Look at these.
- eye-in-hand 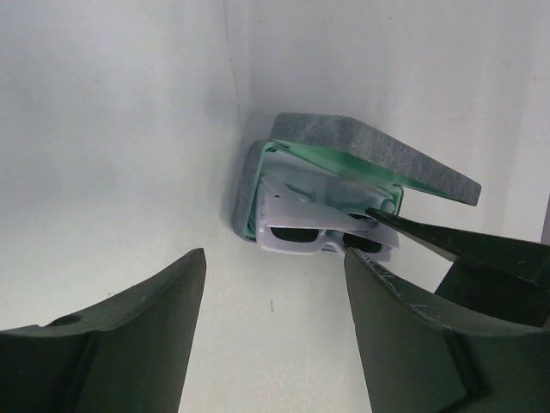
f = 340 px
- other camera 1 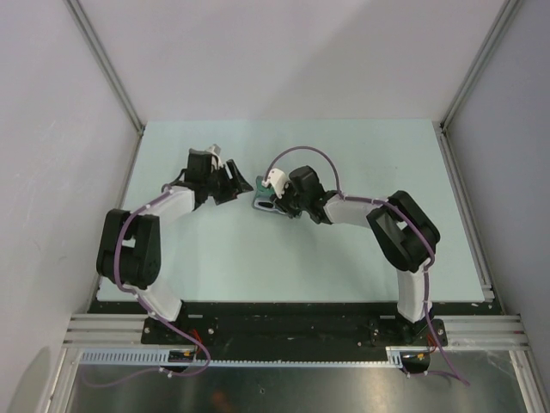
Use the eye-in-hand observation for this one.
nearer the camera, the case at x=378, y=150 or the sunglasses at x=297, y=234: case
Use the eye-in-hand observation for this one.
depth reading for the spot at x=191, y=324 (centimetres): 13
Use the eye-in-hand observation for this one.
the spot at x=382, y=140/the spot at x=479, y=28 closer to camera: spot at x=382, y=140
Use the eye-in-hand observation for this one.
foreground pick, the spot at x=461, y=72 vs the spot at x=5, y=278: spot at x=5, y=278
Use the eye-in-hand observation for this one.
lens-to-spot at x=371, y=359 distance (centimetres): 11
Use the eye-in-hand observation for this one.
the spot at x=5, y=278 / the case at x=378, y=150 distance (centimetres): 19
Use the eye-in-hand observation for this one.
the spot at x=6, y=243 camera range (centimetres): 16
